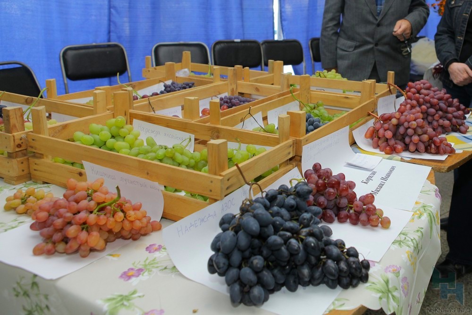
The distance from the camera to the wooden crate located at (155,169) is 1.03 m.
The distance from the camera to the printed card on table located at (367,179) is 1.19 m.
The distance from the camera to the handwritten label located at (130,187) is 1.04 m.
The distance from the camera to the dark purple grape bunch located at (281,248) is 0.82 m.
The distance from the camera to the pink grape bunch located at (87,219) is 0.91 m.
